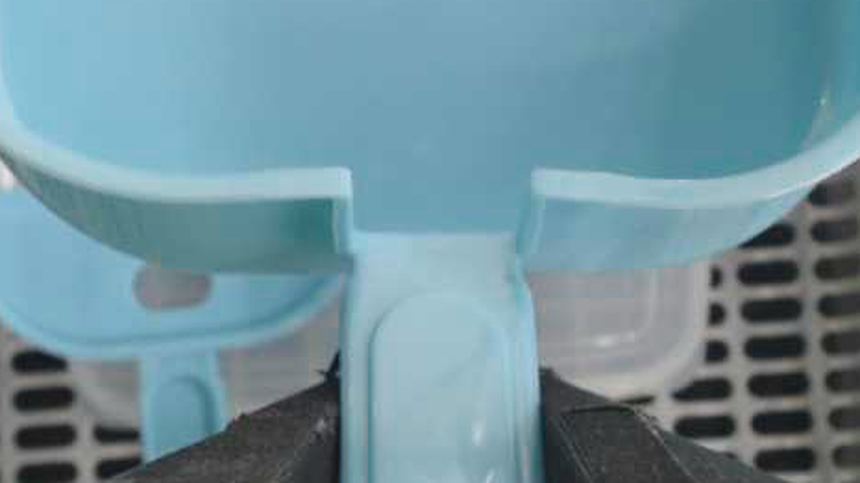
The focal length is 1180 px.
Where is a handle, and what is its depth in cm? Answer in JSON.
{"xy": [184, 398], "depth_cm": 36.1}
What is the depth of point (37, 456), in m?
0.43
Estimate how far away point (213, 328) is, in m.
0.36
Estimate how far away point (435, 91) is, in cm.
18.3
